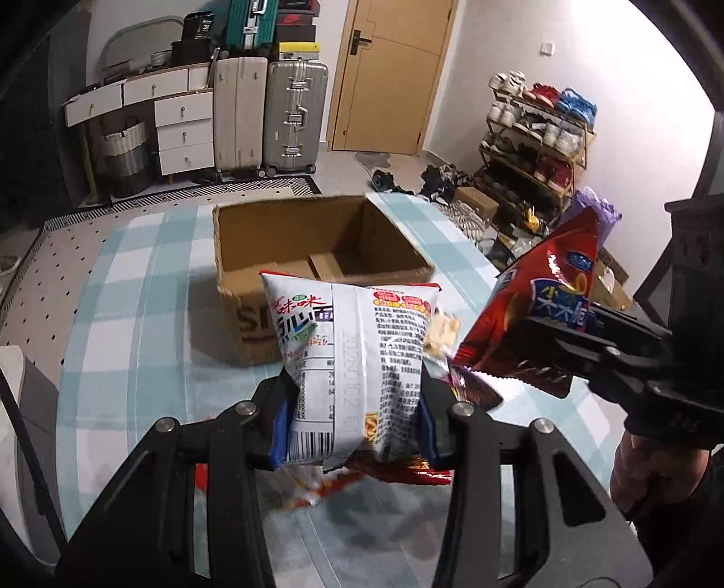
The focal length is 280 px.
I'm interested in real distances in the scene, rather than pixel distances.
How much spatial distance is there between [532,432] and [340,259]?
442 millimetres

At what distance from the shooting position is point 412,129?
294.0 cm

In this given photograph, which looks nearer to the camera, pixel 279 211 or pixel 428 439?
pixel 428 439

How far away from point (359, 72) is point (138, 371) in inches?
118.65

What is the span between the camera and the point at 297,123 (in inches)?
70.13

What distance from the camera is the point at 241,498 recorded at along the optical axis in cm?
4.5

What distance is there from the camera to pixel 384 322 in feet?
0.312

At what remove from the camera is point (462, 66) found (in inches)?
87.28

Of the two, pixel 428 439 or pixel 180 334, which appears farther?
pixel 180 334

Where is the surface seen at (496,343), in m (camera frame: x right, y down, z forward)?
(0.070, 0.028, 0.125)

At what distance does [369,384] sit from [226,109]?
2087mm

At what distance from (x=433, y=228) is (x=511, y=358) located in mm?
639

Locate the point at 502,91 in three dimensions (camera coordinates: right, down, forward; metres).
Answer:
(1.144, -1.525, 1.537)

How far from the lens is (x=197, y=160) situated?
1.661 m

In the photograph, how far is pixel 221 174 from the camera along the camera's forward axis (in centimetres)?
182.5

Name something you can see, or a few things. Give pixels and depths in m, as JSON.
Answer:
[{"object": "shoe rack", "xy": [538, 135], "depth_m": 1.419}, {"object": "open cardboard box", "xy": [316, 253], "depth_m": 0.482}, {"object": "white noodle snack bag", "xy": [353, 357], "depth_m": 0.089}, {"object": "checked tablecloth", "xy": [135, 316], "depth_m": 0.349}]

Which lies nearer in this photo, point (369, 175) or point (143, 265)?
point (143, 265)

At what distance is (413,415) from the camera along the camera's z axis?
3.37 inches
